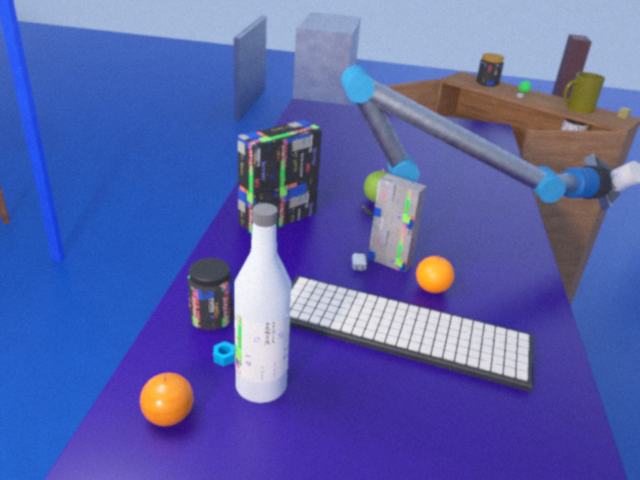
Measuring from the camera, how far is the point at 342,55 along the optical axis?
3.56 metres

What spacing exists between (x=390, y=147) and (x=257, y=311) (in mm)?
503

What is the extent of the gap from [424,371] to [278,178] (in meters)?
0.50

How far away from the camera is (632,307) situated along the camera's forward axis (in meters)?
2.38

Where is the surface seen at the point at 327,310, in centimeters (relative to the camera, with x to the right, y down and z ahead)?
(1.3, 12.2, 100.9)

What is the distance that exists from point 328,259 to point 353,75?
0.36 metres

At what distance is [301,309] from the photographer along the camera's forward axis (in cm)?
100.7

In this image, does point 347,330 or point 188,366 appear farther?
point 347,330

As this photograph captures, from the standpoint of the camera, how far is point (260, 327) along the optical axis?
771 millimetres

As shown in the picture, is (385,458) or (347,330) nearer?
(385,458)

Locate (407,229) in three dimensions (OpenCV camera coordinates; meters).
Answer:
(0.166, -0.020, 1.104)

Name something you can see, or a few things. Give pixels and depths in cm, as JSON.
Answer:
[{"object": "keyboard", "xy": [414, 332], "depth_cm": 97.6}, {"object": "box", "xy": [279, 171], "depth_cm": 119.4}]

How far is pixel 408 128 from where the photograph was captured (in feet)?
6.00

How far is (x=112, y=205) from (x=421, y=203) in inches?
81.84

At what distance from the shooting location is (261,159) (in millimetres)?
1147

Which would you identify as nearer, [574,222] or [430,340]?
[430,340]

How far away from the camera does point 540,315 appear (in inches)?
41.97

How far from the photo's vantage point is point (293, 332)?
3.217 ft
